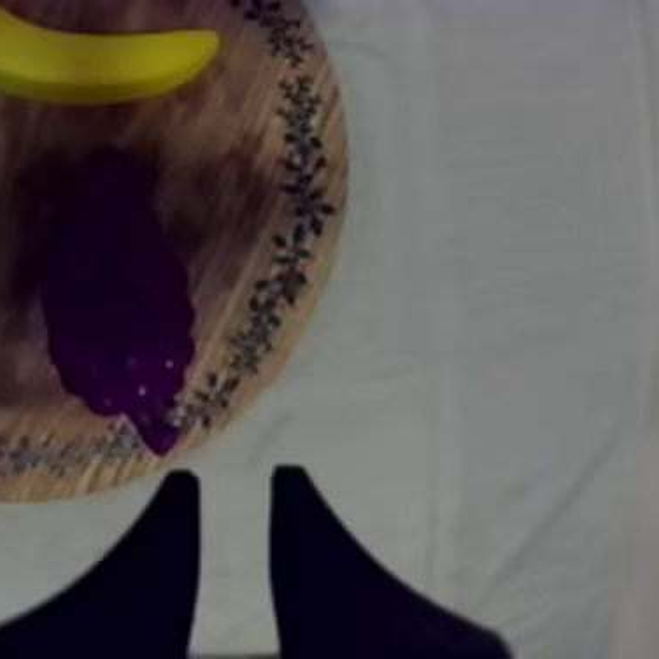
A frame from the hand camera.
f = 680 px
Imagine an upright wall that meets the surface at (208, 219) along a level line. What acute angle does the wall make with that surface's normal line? About 7°
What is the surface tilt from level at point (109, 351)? About 7°
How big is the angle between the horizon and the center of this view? About 63°
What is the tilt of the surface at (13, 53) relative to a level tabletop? About 5°
